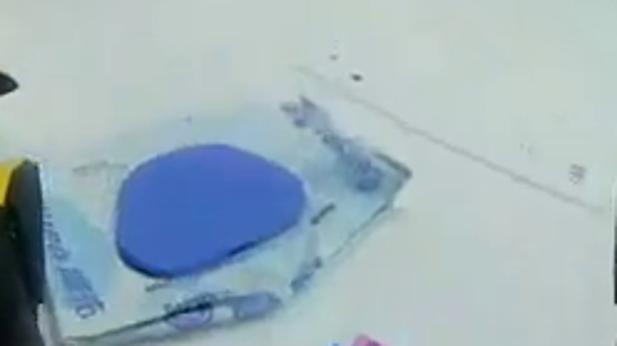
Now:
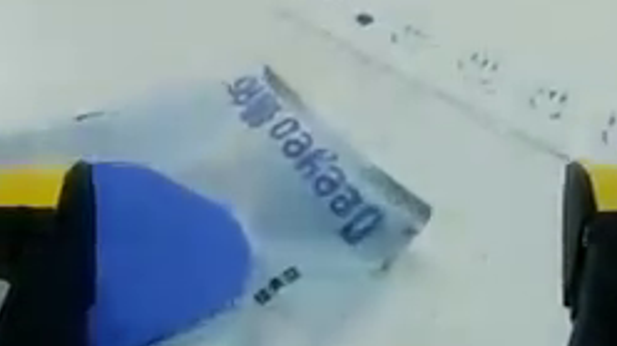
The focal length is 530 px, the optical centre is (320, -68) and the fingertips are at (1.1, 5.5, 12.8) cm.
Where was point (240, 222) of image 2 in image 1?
[302, 179]
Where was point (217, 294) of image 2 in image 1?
[289, 217]
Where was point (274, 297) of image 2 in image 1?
[321, 220]
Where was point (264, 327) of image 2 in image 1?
[315, 237]
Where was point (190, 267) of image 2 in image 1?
[270, 201]
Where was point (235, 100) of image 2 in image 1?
[286, 113]
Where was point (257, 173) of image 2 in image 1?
[307, 152]
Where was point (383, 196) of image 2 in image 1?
[385, 165]
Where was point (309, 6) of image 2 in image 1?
[318, 66]
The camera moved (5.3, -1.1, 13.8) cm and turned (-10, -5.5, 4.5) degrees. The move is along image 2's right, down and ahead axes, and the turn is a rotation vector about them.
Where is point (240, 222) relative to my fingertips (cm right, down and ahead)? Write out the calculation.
In image 1: (302, 179)
Lens distortion: large, but it has little effect on this depth
With the camera's turn undone = (302, 179) rotated by (10, 5.5, -4.5) degrees = (367, 73)
Disparity in y = 73 - 222 = -149 px
Pixels from centre = 73 - (-68) = 141 px
Depth = (focal length * move down - pixels from centre * move ahead) / disparity = (530 * (-1.1) - 141 * 13.8) / (-149) = (-583 - 1945.8) / (-149) = -2528.8 / (-149) = 17.0 cm
Right of the camera ≈ -2.9 cm
Down from the camera ≈ 10.5 cm
Offset = (right, down, depth) - fingertips = (-2.9, 10.5, 17.0) - (1.1, 5.5, 12.8) = (-4.0, 5.0, 4.2) cm
Between the fingers? no
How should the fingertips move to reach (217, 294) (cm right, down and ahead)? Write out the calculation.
In image 1: (289, 217)
Lens distortion: too large to triangulate
Estimated depth ≈ 14.0 cm
Right of the camera ≈ -3.3 cm
Down from the camera ≈ 11.8 cm
Offset = (right, down, depth) - fingertips = (-3.3, 11.8, 14.0) - (1.1, 5.5, 12.8) = (-4.4, 6.3, 1.2) cm
Between the fingers? no
